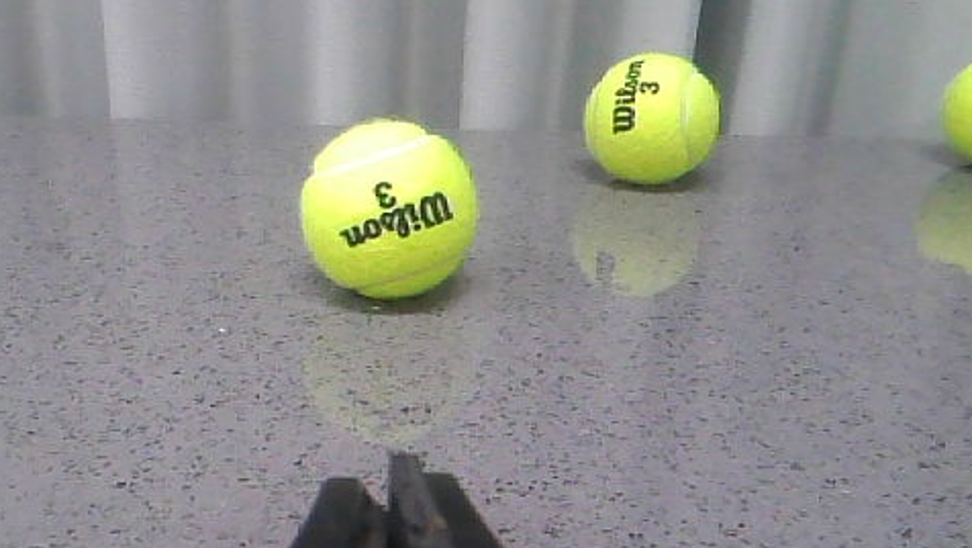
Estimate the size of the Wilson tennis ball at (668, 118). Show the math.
Actual size ~ 6.7 cm
Edges: (585, 118), (719, 118)
Size in pixels = 719 - 585 = 134 px
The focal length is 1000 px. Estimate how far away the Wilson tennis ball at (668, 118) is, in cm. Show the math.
Distance = focal length * actual size / size in pixels = 1000 * 6.7 / 134 = 50.0 cm
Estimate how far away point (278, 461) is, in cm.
28.4
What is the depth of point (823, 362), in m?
0.347
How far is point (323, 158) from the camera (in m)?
0.373
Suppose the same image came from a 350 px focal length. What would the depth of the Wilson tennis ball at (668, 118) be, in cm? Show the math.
Distance = focal length * actual size / size in pixels = 350 * 6.7 / 134 = 17.5 cm
